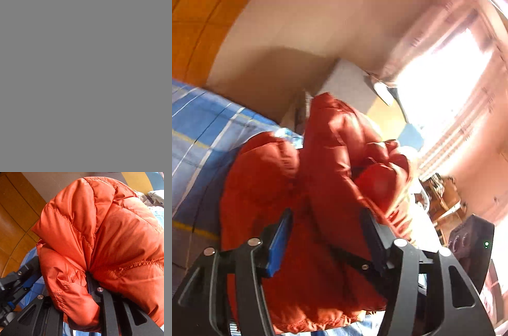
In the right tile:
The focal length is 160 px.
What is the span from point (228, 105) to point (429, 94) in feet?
5.22

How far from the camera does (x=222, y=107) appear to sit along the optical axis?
0.983 ft

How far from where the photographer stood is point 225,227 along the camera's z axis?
0.427 feet

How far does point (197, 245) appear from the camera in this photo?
0.11 m

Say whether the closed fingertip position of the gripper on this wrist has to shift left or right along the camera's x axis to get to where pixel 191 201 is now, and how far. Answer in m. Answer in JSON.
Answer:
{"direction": "left", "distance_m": 0.169}

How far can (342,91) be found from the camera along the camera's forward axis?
37.48 inches

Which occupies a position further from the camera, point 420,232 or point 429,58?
point 429,58

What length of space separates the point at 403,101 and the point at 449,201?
163.2cm

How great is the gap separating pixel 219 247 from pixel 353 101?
105.8 centimetres

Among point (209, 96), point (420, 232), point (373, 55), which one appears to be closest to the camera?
point (209, 96)

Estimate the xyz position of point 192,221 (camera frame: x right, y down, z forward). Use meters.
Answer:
(-0.169, 0.061, 0.116)

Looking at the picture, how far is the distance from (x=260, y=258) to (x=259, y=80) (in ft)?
4.39

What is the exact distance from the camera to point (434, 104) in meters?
1.32

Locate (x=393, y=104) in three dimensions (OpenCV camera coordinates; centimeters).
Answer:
(42.6, -49.2, 113.2)

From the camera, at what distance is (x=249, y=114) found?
35.2 centimetres

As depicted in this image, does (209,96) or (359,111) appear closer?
(209,96)

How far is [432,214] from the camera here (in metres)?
1.85

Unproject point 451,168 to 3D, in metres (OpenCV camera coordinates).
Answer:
(1.763, -0.006, 2.056)

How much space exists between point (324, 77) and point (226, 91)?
33.79 inches

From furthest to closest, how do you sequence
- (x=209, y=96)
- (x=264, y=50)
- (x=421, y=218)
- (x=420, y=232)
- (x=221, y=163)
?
(x=264, y=50)
(x=421, y=218)
(x=420, y=232)
(x=209, y=96)
(x=221, y=163)

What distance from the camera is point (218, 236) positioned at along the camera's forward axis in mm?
130

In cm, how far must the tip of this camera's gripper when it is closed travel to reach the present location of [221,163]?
20.3

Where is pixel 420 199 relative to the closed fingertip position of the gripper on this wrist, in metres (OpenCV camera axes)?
(0.747, 0.241, 1.178)

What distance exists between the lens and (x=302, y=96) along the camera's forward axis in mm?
909

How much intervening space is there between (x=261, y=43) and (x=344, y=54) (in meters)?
0.65

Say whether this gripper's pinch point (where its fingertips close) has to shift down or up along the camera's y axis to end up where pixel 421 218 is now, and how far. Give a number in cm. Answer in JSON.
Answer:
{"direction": "down", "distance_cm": 22.5}

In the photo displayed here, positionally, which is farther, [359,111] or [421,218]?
[359,111]
